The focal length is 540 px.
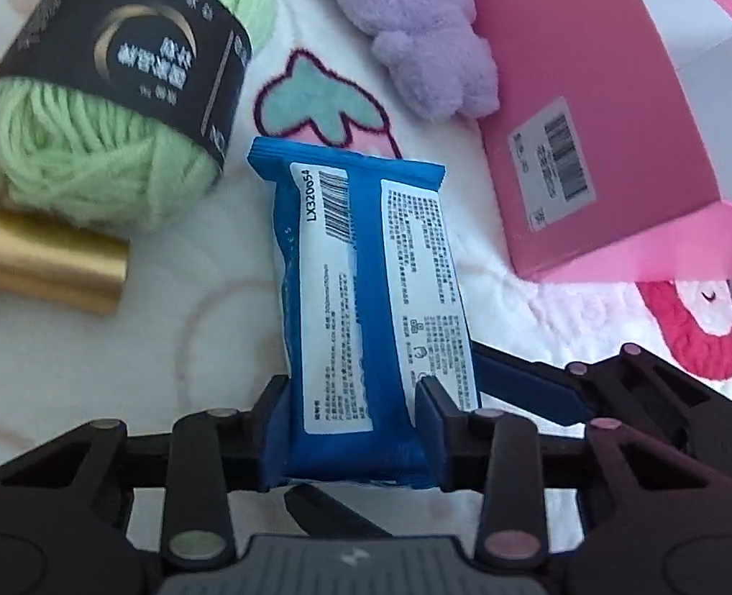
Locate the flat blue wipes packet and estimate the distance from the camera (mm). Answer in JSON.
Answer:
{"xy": [372, 281], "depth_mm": 165}

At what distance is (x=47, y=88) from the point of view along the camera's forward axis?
0.104m

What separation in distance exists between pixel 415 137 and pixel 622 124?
9.2 centimetres

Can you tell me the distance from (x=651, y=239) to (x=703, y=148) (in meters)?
0.046

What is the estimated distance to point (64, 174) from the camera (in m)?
0.113

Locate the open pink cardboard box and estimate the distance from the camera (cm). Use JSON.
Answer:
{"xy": [634, 123], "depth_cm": 17.6}

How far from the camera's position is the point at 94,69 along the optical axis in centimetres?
10.8

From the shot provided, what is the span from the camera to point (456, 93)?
0.215m

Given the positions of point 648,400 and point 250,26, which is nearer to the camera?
point 250,26

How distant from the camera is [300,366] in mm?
143

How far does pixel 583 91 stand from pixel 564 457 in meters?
0.161

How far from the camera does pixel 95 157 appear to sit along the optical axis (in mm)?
113

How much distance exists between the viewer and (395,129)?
0.227 metres

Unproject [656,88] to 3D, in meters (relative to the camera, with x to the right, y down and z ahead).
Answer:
(0.107, -0.075, 0.165)

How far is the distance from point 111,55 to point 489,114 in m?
0.186

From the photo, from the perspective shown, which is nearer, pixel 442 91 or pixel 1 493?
pixel 1 493

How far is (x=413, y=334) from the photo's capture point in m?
0.163

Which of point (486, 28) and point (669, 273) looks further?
point (669, 273)

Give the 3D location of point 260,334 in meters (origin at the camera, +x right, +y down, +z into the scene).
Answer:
(-0.035, 0.012, 0.175)
